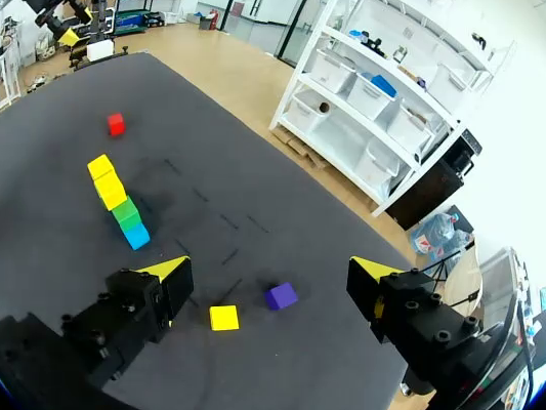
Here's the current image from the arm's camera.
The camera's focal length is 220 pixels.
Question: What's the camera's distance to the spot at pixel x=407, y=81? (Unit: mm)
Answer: 933 millimeters

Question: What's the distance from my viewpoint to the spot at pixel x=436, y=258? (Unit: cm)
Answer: 136.4 centimeters

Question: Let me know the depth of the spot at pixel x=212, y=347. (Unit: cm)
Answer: 22.7 centimeters

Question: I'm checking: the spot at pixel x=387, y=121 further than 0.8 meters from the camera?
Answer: Yes

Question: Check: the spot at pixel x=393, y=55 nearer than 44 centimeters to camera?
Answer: No

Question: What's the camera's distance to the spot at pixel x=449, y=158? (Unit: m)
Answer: 1.163 meters

